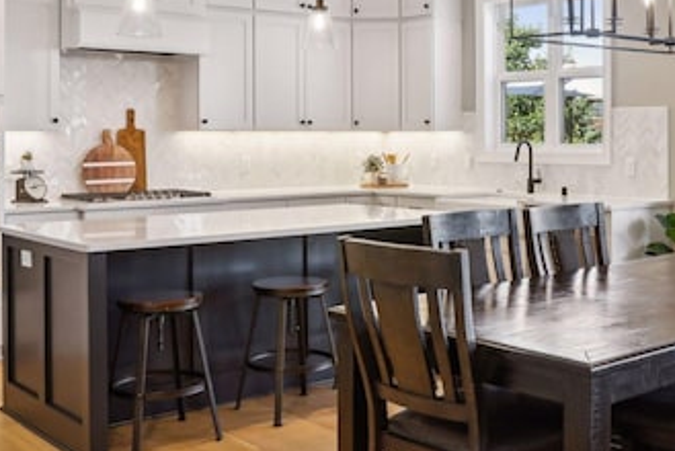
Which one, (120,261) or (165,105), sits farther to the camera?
(165,105)

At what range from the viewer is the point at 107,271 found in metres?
4.08

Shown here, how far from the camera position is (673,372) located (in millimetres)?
2381

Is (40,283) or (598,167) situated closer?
(40,283)

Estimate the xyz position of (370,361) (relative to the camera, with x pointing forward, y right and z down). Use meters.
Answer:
(2.66, 0.09, 0.37)

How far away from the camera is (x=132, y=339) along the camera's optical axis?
170 inches

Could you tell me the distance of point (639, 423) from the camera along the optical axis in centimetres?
262

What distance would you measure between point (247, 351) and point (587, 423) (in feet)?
7.62

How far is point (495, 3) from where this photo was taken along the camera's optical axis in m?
6.79

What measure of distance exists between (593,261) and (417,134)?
3816 mm

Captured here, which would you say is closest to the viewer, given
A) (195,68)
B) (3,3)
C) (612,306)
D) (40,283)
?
(612,306)

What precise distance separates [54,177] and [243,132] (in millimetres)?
1313

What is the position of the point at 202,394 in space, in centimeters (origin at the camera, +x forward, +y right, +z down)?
(449, -60, 76)

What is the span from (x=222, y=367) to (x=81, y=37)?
2429 mm

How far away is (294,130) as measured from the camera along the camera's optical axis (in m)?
6.96

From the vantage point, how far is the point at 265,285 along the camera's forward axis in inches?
168

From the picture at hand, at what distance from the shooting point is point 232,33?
260 inches

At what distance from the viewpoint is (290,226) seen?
4.27 meters

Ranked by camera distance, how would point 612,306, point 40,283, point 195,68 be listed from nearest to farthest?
point 612,306 < point 40,283 < point 195,68

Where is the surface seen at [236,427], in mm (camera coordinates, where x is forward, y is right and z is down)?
(4192, -414, 846)

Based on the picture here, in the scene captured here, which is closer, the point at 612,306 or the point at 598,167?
the point at 612,306

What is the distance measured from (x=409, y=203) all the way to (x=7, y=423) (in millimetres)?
3241

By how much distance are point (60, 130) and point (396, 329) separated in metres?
4.35
